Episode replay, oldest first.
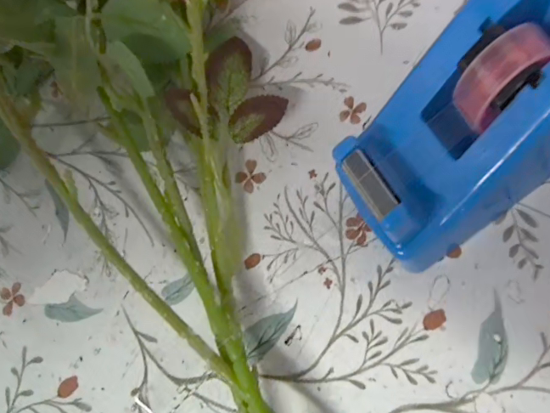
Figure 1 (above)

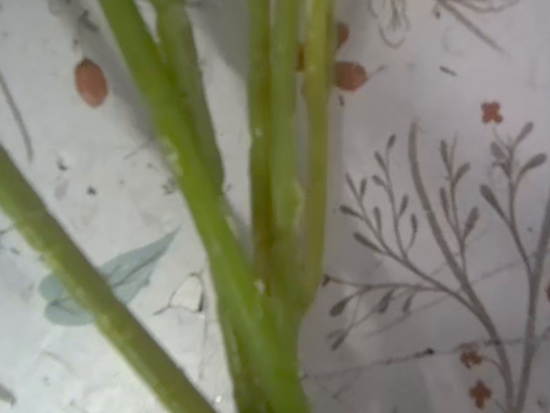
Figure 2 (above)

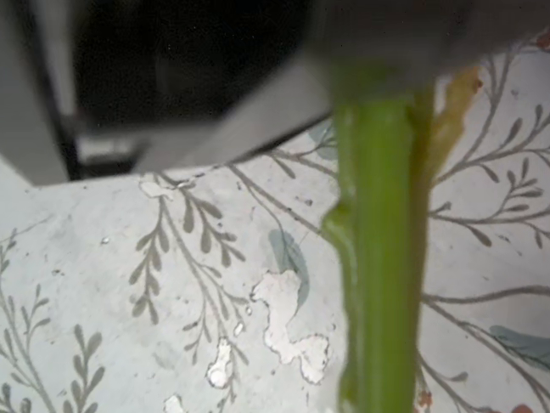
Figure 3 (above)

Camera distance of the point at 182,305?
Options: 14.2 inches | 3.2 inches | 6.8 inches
6.8 inches
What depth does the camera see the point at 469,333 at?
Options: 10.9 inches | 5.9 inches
5.9 inches
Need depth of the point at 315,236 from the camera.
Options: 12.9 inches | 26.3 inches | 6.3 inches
6.3 inches
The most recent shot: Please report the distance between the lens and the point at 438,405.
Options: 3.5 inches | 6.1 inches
6.1 inches
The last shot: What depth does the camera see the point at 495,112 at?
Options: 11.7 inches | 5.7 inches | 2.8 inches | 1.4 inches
5.7 inches
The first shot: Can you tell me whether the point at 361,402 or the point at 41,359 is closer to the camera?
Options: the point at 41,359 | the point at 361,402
the point at 361,402
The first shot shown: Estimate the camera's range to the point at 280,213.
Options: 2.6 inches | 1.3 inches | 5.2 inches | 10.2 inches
10.2 inches
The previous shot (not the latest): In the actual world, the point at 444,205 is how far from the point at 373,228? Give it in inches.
0.5 inches
